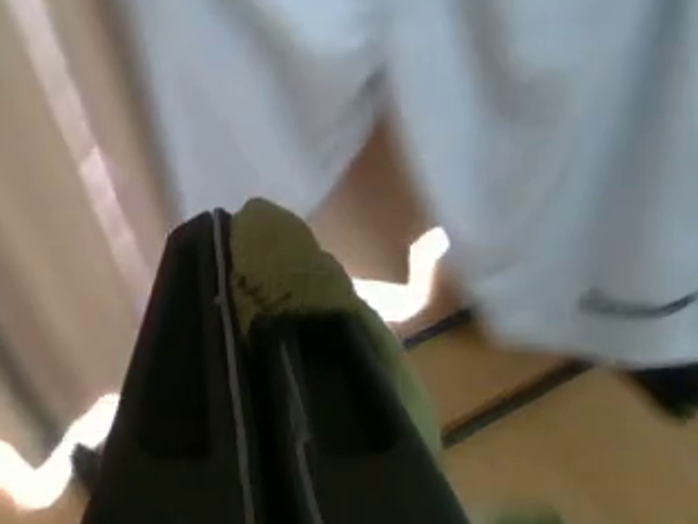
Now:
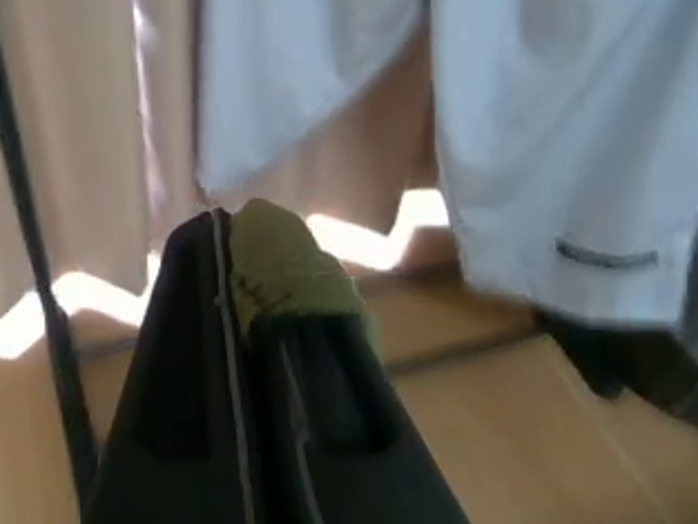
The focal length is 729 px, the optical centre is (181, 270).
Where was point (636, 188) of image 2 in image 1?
[654, 237]
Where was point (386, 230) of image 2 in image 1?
[403, 277]
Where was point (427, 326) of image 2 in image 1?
[470, 376]
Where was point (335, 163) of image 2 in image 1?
[331, 235]
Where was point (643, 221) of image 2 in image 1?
[670, 267]
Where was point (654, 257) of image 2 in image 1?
[690, 299]
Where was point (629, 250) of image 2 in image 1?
[663, 299]
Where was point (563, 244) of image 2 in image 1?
[591, 298]
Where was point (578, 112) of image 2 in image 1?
[571, 177]
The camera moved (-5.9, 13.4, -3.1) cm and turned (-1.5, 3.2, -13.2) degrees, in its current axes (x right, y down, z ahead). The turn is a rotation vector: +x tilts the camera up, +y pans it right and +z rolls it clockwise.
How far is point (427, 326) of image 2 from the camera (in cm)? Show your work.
In image 1: (470, 376)
Lens distortion: small
Without the rotation = (470, 376) rotated by (1.5, -3.2, 13.2) degrees = (394, 412)
Shift in y = 412 - 326 = 86 px
Pixels from centre = 412 - 270 = 142 px
Depth = (focal length * move down - pixels from centre * move ahead) / shift = (729 * 13.4 - 142 * (-3.1)) / 86 = (9768.6 - (-440.2)) / 86 = 10208.8 / 86 = 118.7 cm
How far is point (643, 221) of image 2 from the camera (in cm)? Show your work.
In image 1: (670, 267)
Lens distortion: small
Without the rotation = (670, 267) rotated by (1.5, -3.2, 13.2) degrees = (603, 352)
Shift in y = 352 - 221 = 131 px
Pixels from centre = 352 - 270 = 82 px
Depth = (focal length * move down - pixels from centre * move ahead) / shift = (729 * 13.4 - 82 * (-3.1)) / 131 = (9768.6 - (-254.2)) / 131 = 10022.8 / 131 = 76.5 cm
